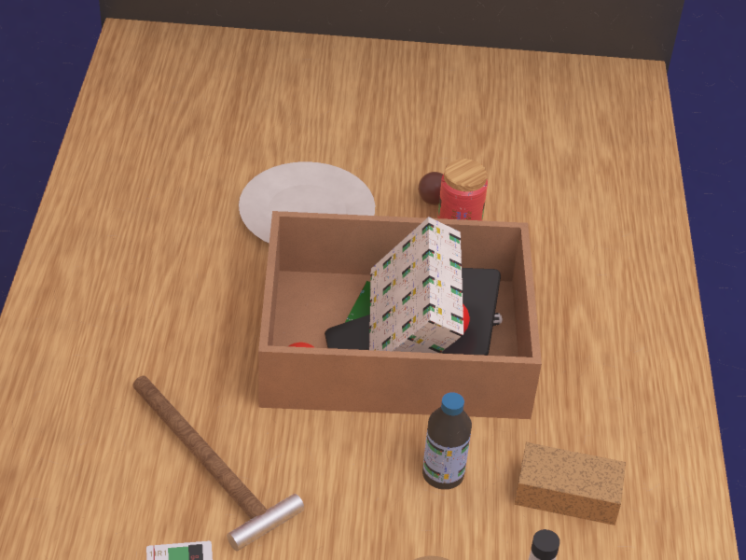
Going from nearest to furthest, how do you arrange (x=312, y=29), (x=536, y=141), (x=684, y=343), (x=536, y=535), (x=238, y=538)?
(x=536, y=535) → (x=238, y=538) → (x=684, y=343) → (x=536, y=141) → (x=312, y=29)

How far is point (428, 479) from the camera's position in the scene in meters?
1.986

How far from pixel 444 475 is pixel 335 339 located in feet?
1.017

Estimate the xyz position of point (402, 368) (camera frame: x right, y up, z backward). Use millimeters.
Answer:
(42, -125, -2014)

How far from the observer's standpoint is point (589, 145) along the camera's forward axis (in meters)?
2.564

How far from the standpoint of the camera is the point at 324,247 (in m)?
2.247

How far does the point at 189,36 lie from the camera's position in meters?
2.745

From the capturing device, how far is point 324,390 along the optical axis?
2.049m

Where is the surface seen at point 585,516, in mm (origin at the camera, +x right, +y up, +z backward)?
(293, -326, -1956)

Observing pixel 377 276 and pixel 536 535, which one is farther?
pixel 377 276

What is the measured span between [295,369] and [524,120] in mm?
820

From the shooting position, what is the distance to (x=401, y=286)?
2.095 meters

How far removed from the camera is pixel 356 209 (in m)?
2.389

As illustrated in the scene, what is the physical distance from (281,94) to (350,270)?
495mm

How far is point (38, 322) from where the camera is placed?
217.8 centimetres

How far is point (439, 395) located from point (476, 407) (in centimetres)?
6.1

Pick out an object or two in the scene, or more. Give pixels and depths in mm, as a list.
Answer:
- box [418, 292]: 2044 mm
- ball [430, 188]: 2384 mm

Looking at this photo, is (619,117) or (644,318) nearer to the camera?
(644,318)
